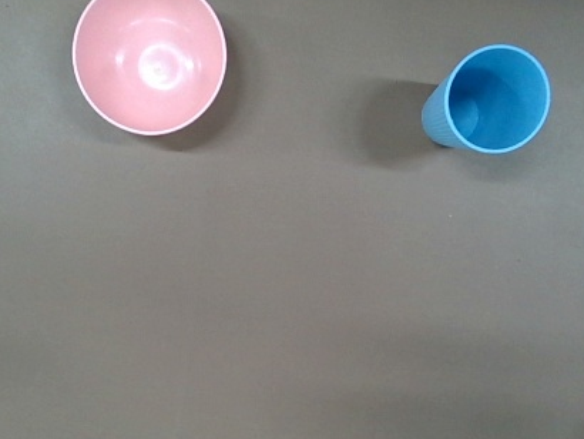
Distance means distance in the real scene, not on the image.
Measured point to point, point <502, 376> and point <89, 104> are 501 mm apart.
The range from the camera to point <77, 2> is 528 mm.
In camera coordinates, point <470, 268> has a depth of 569 mm.
